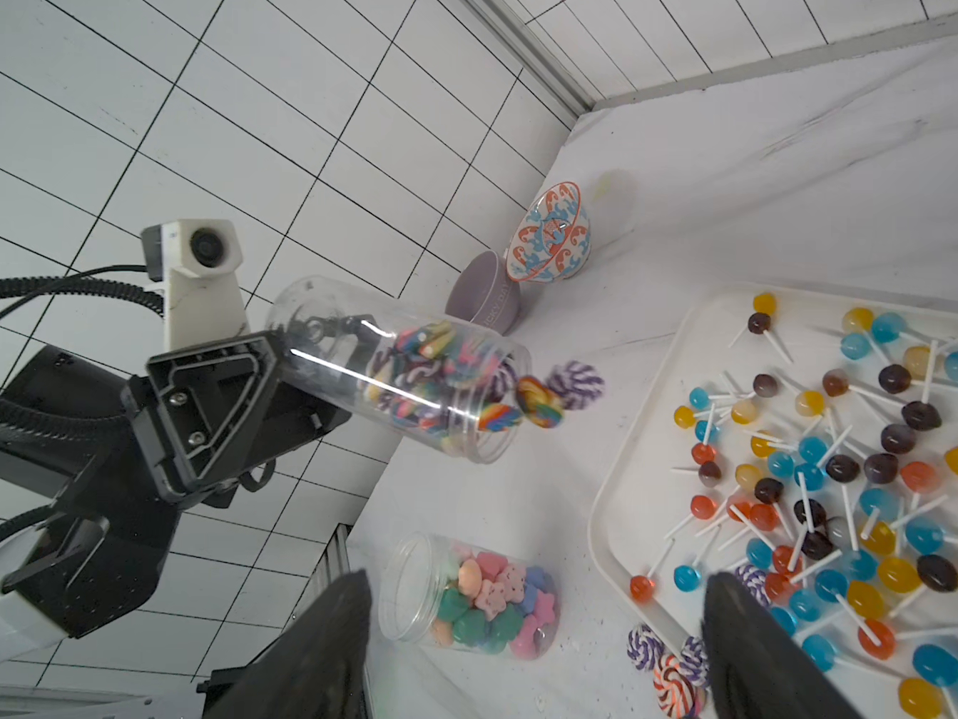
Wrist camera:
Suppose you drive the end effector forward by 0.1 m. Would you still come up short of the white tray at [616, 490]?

yep

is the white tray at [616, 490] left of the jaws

nope

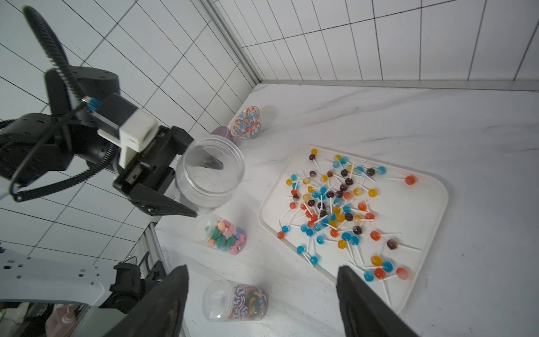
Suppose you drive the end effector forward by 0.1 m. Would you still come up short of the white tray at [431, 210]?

yep

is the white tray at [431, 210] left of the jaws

nope

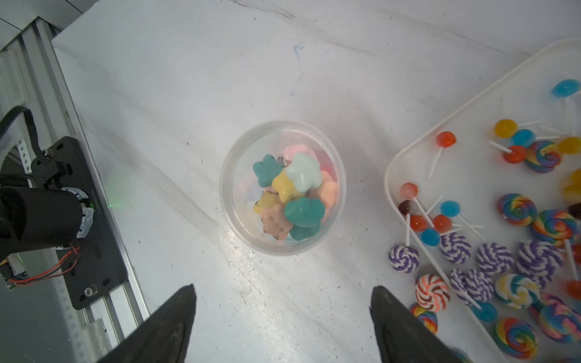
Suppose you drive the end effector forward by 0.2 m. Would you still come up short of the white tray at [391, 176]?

nope

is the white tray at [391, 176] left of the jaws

nope

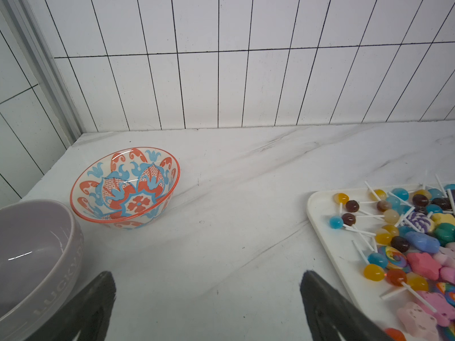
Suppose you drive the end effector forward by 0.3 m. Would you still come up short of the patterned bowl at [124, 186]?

nope

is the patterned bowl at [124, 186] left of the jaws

yep

